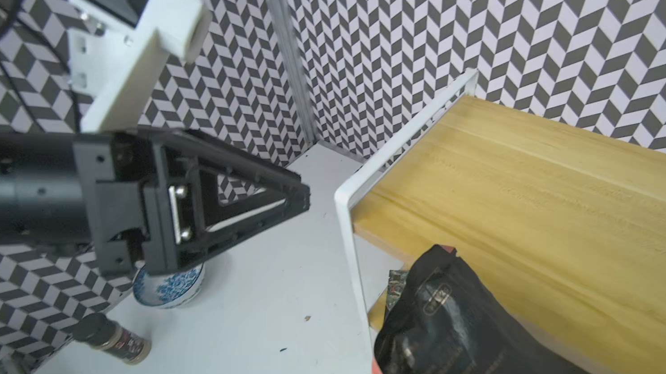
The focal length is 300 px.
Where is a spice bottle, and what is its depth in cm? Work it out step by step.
Position in the image: (97, 330)
Endpoints: (78, 321), (148, 353)
Apparent size = √((148 − 78)² + (353 − 321)²) = 77 px
True size ≈ 11.1 cm
Distance from the camera = focal length × true size ÷ apparent size = 300 × 11.1 ÷ 77 = 43.2 cm
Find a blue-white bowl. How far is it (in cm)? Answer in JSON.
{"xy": [160, 291], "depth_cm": 52.9}
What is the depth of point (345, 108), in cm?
70.2
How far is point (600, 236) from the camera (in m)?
0.193
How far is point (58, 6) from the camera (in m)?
0.402
